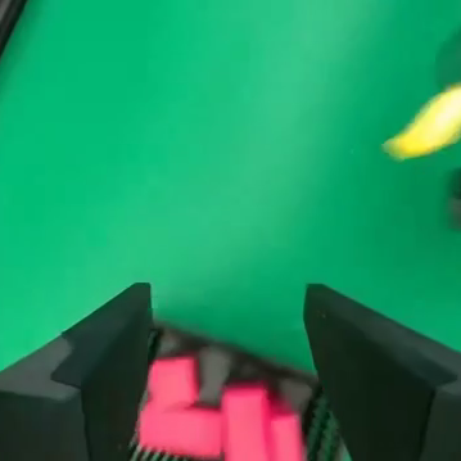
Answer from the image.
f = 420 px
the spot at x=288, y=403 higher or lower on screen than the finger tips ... Lower
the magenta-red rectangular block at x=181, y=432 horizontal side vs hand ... Left
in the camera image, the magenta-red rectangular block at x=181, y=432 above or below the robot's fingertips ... Below
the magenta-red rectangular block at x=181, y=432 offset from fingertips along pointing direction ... 130mm
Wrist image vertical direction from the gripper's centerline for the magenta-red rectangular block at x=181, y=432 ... Down
